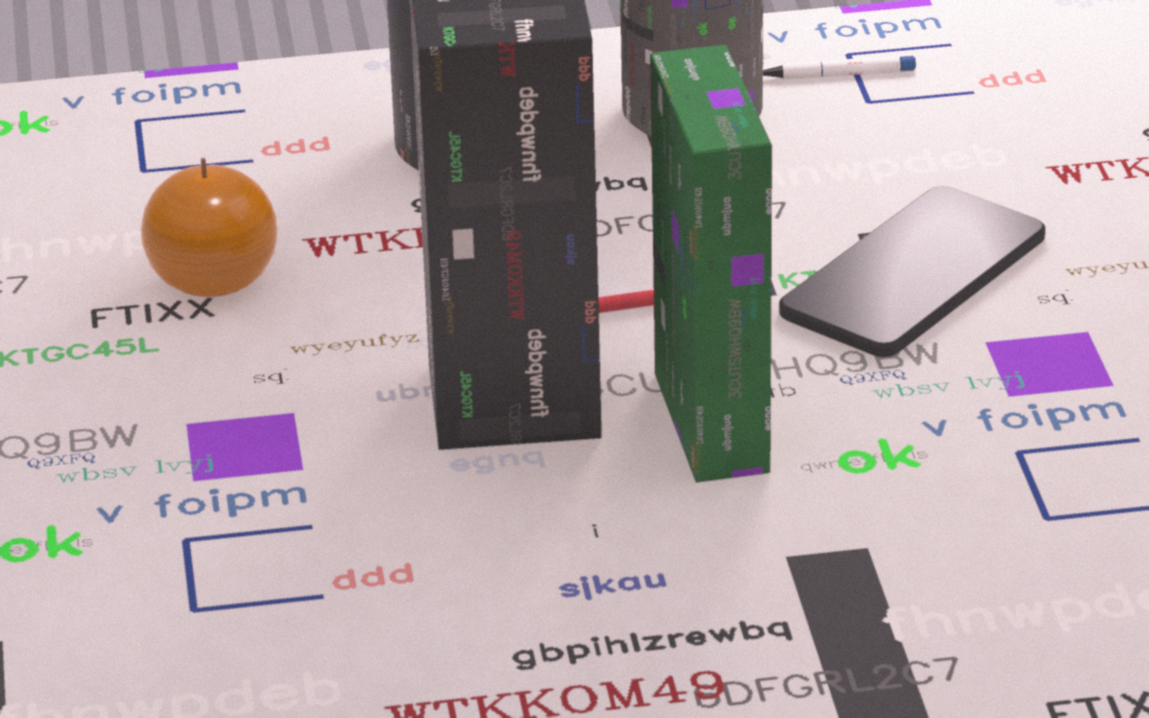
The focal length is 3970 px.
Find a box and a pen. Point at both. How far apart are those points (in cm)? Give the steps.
Box: pixel (712, 261), depth: about 172.1 cm
Pen: pixel (842, 67), depth: about 208.8 cm
Difference in the image plane: about 13.8 cm
Depth difference = 208.8 - 172.1 = 36.7 cm
Total distance = sqrt(difference in the image plane^2 + depth difference^2) = sqrt(13.8^2 + 36.7^2) = 39.2 cm
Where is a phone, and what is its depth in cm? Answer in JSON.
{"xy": [912, 271], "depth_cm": 191.4}
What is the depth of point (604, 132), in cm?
204.9
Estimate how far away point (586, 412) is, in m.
1.81
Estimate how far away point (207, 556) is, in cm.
174.6
